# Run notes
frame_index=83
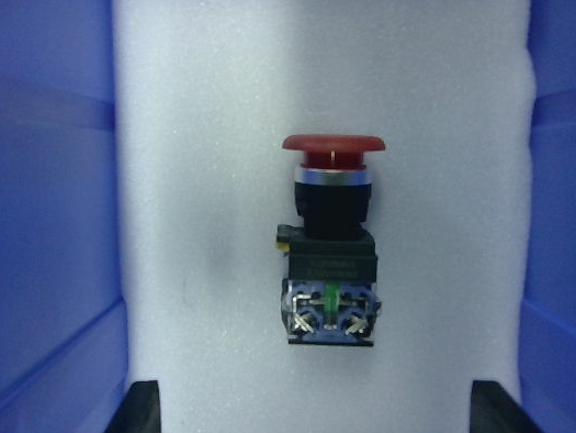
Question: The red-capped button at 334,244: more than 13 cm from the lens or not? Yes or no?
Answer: yes

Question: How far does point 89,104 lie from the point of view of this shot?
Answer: 18.8 cm

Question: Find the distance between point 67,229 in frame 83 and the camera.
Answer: 17.3 cm

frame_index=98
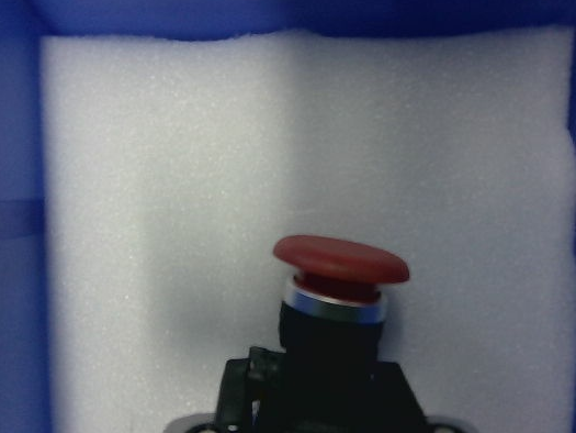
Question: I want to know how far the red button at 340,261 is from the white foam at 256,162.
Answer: 4.7 cm

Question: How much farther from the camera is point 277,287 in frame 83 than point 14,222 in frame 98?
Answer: 6.6 cm

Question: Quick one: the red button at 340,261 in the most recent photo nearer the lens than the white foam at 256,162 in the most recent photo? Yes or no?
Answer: yes

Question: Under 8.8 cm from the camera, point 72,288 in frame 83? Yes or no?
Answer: no

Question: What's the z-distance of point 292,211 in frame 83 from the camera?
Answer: 21.5 cm

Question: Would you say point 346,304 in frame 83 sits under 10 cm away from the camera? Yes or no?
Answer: no

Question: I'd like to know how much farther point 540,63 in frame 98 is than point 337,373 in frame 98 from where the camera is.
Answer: 2.2 cm

